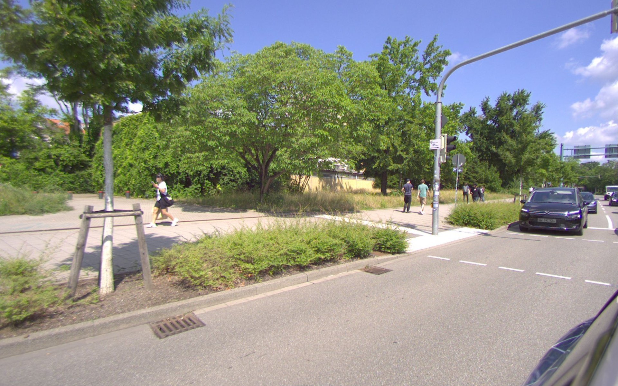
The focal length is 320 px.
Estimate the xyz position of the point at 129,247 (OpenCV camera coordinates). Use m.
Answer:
(-3.81, 1.22, 6.94)

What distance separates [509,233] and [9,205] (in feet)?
57.8

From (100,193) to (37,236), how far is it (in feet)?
61.9

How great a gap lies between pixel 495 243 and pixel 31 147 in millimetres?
37210

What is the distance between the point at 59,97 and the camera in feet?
14.2

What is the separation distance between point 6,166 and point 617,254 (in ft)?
134

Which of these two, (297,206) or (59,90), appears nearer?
(59,90)

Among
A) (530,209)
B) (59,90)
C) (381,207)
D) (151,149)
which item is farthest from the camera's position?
(151,149)

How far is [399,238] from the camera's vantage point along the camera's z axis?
7.51m

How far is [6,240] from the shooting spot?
23.6 feet

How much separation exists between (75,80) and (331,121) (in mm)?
9021

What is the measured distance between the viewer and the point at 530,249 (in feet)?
26.6

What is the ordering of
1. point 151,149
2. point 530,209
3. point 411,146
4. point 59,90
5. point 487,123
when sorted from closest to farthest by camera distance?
point 59,90
point 530,209
point 151,149
point 411,146
point 487,123

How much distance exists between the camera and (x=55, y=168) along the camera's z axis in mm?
29002

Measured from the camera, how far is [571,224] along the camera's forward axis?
10.6 m

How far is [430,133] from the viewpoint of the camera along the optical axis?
28401 mm

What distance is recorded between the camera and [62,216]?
1128cm

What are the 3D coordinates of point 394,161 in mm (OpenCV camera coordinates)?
(7288, -2204, 25988)

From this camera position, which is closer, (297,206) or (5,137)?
(297,206)

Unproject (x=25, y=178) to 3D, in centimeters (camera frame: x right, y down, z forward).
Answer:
(-2470, -96, 2821)

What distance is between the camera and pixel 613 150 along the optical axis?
42199mm

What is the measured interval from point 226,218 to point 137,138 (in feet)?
45.3

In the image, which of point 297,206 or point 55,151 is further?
point 55,151
